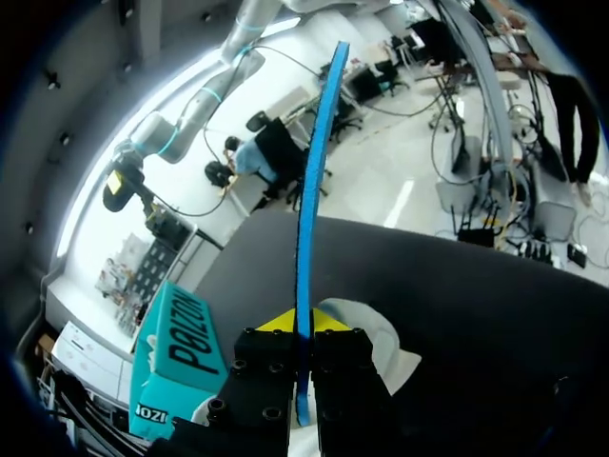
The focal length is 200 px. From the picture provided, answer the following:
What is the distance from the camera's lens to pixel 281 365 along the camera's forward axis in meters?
0.07

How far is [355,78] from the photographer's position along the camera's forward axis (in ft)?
10.34

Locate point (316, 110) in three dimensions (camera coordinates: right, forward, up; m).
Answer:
(0.166, 2.828, 2.004)

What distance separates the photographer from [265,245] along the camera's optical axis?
1.762 ft

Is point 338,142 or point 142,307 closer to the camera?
point 142,307

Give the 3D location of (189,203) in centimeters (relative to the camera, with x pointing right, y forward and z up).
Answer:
(-168.8, 254.8, 44.9)

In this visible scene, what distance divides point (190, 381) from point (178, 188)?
2.90m

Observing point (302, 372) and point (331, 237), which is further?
point (331, 237)

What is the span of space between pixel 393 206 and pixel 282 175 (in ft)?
3.89

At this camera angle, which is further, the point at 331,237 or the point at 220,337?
the point at 220,337

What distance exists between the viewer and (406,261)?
23.7 centimetres

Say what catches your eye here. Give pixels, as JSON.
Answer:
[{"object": "shoe", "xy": [376, 335]}]

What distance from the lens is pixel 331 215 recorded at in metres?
1.83

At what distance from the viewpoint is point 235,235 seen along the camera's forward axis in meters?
0.79

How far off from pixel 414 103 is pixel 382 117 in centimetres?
58.0

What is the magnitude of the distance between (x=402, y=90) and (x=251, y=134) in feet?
9.54

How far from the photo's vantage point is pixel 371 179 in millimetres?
1768

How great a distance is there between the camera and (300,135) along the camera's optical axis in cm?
290.4
